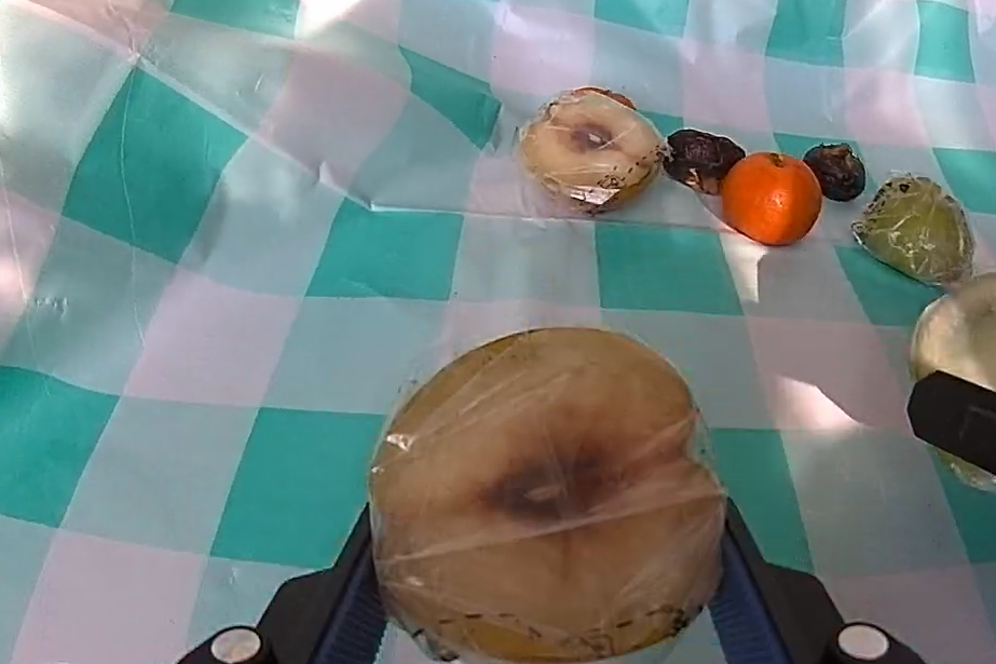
Of the pale fruit @ x=546, y=506 and the dark wrinkled fruit @ x=696, y=160, the camera is closer to the pale fruit.
The direct distance between the dark wrinkled fruit @ x=696, y=160 and the pale fruit @ x=546, y=506 works out to 23.6 centimetres.
The width across the pale fruit @ x=546, y=506 works out to 5.8 centimetres.
